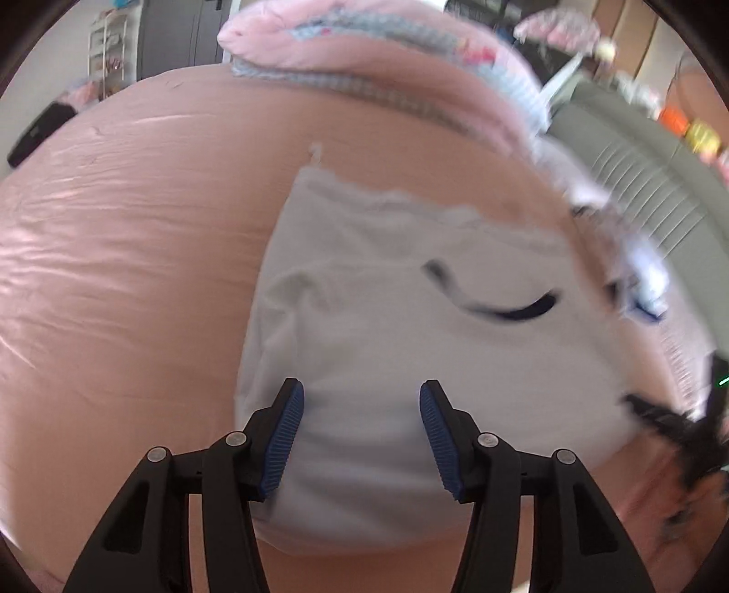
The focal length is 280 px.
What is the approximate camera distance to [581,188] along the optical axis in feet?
1.942

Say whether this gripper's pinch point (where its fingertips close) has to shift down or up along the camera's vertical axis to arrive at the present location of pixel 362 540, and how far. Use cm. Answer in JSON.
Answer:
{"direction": "down", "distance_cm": 7.0}

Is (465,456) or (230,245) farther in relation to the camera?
(230,245)

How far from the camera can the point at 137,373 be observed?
11.1 cm

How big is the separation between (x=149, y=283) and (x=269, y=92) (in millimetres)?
534

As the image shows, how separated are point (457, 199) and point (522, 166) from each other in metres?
0.425

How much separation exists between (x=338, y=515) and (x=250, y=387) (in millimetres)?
73

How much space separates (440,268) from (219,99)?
0.533 m

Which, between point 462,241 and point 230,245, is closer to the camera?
point 230,245

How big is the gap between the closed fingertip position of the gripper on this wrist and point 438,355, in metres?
0.058

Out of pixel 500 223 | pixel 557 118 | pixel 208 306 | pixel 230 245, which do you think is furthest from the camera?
pixel 557 118

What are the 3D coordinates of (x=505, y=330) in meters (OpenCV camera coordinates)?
(0.110, 0.014, 0.191)

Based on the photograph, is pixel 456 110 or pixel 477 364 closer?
pixel 477 364

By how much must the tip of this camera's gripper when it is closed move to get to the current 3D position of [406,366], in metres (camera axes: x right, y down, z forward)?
(0.026, -0.004, 0.022)

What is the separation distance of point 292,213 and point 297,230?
21 mm

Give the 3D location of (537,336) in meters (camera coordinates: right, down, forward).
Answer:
(0.147, 0.021, 0.198)

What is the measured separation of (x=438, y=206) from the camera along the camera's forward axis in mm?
261

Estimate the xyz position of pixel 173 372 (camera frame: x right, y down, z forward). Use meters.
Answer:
(-0.096, 0.031, 0.119)

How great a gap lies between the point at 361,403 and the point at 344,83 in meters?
0.748

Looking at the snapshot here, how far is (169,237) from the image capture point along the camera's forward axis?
167 mm

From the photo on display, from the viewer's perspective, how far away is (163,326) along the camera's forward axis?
0.429 feet

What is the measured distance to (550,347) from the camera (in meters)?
0.194

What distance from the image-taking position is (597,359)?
20.4cm

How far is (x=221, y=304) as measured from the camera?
0.488 ft

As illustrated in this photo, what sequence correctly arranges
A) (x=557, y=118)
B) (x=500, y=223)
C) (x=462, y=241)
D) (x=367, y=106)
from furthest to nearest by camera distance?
(x=557, y=118) → (x=367, y=106) → (x=500, y=223) → (x=462, y=241)

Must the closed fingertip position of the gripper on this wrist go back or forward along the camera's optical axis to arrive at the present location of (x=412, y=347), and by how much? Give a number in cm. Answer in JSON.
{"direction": "forward", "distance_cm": 3.1}

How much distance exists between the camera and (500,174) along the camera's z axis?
1.375ft
